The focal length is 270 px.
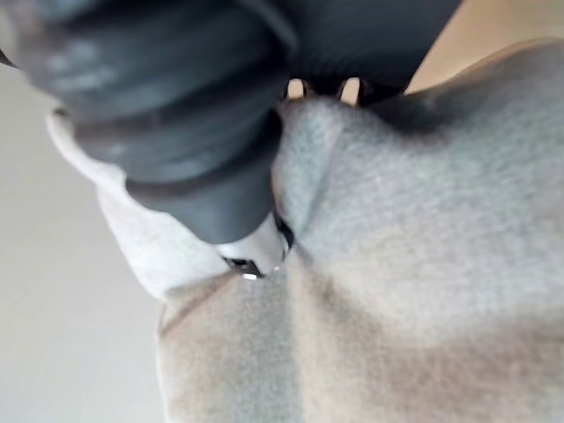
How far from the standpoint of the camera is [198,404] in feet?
0.294

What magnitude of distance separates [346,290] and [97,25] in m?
0.082

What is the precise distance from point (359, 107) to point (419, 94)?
0.063 feet

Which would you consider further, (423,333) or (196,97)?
(423,333)

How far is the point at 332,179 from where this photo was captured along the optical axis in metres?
0.082

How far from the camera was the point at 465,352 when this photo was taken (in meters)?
0.067

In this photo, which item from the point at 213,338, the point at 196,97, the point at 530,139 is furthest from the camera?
the point at 213,338

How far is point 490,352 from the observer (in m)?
0.065

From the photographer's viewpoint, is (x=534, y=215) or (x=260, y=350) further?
(x=260, y=350)

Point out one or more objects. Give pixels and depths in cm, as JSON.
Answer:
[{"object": "cushion", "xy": [423, 263], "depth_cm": 7.2}]

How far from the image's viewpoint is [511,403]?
7.0 centimetres

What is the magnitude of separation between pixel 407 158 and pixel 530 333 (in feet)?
0.169

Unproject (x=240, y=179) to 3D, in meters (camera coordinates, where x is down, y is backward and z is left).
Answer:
(-0.012, -0.073, 0.009)

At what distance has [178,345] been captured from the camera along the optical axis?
99 mm

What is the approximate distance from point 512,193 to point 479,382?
1.94 inches

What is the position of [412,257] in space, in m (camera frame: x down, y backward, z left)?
(0.010, -0.073, -0.038)

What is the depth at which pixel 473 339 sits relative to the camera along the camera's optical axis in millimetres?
67

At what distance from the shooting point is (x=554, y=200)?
0.062m
